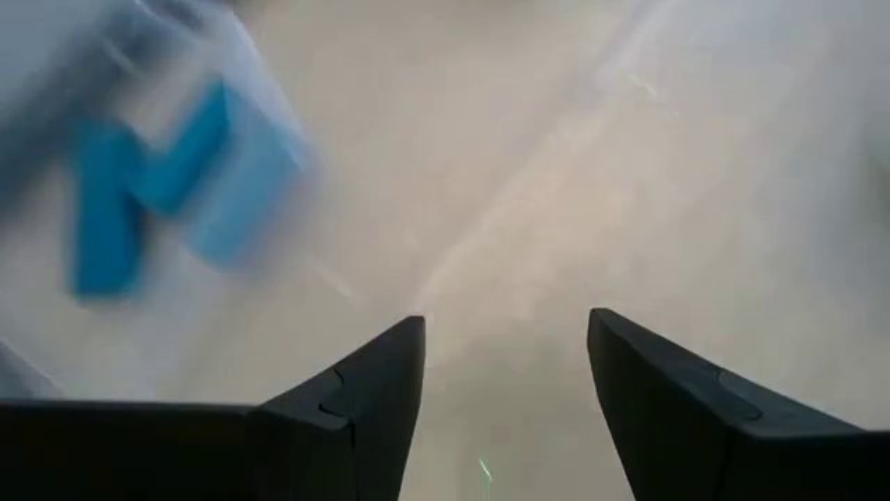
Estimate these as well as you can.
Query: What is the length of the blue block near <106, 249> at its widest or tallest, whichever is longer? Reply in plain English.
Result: My estimate is 92 mm.
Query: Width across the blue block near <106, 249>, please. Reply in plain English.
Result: Something like 31 mm.
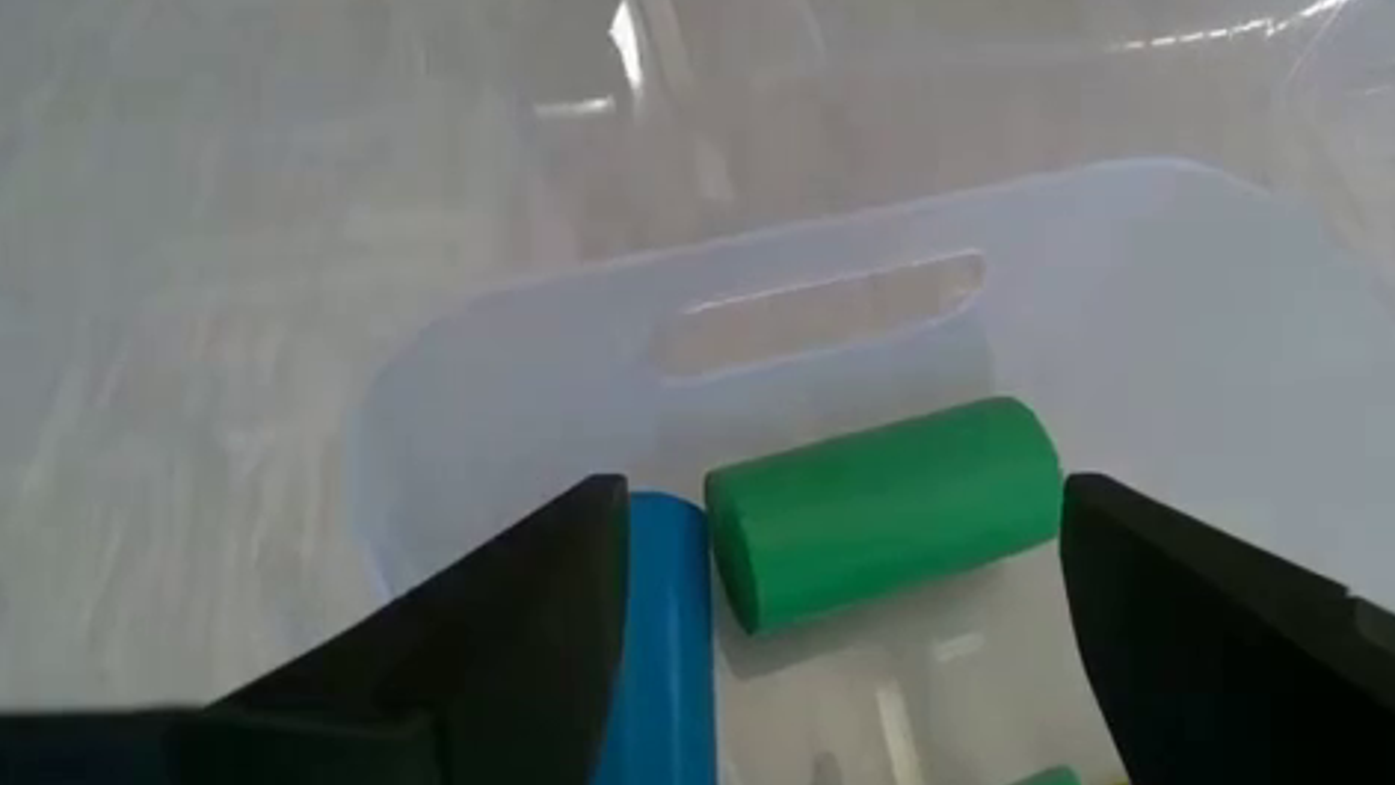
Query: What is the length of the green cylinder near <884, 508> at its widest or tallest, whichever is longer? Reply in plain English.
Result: My estimate is 64 mm.
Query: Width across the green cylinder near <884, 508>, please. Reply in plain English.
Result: Something like 28 mm.
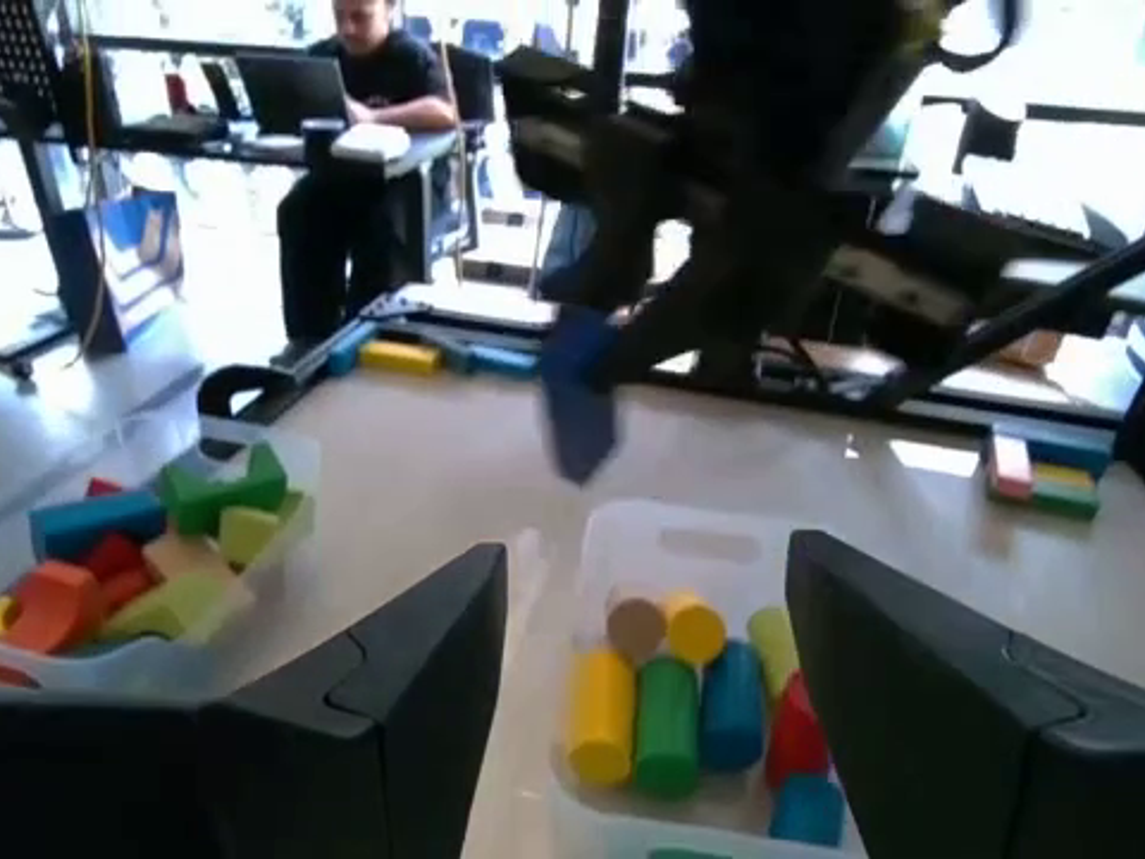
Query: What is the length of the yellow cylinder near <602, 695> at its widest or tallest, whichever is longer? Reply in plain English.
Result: My estimate is 65 mm.
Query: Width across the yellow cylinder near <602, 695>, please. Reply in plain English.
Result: Something like 29 mm.
